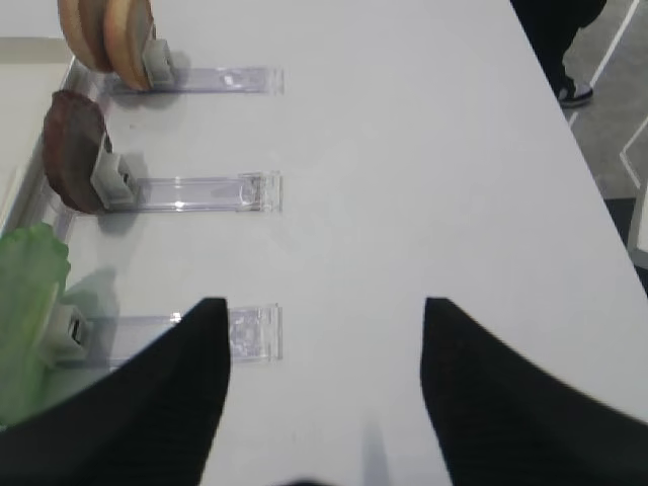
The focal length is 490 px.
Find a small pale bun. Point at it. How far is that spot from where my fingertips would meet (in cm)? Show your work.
Where the fingertips would meet: pixel (325, 328), depth ≈ 12.2 cm
Small pale bun: pixel (79, 15), depth ≈ 40.0 cm
Forward = object depth - fingertip depth = 40.0 - 12.2 = 27.8 cm
Right of the fingertips ≈ -19.8 cm
Down from the fingertips ≈ -19.5 cm
Distance = sqrt(forward^2 + right^2 + down^2) = sqrt(27.8^2 + (-19.8)^2 + (-19.5)^2) = 39.3 cm
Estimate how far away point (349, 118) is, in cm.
47.0
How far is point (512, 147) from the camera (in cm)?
45.2
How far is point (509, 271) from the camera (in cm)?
37.7
